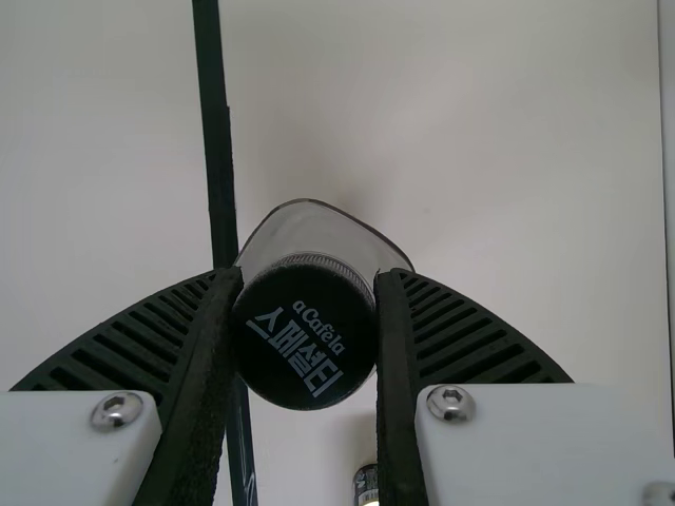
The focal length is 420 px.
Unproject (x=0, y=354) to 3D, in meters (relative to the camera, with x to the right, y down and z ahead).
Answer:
(-0.245, 0.074, 0.298)

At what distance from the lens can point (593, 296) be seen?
289 millimetres

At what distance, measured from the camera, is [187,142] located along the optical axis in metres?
0.289

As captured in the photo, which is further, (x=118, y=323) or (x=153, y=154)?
(x=153, y=154)

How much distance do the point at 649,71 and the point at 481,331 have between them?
0.303 metres

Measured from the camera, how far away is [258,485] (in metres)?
0.299

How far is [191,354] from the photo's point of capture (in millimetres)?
83

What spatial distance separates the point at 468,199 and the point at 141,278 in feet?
0.777

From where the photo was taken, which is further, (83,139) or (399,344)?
(83,139)

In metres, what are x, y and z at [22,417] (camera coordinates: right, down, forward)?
(-0.047, 0.025, 0.061)

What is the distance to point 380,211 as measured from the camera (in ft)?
0.947

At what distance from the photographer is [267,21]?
0.285 metres

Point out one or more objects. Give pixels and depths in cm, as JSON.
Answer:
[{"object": "black cap", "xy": [304, 342], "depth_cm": 10.1}]

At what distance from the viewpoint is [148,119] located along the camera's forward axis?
0.948 feet

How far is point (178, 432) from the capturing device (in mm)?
65

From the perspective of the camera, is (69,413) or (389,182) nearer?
(69,413)

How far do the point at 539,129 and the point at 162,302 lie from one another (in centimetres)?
27.7

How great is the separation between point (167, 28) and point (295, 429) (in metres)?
0.297
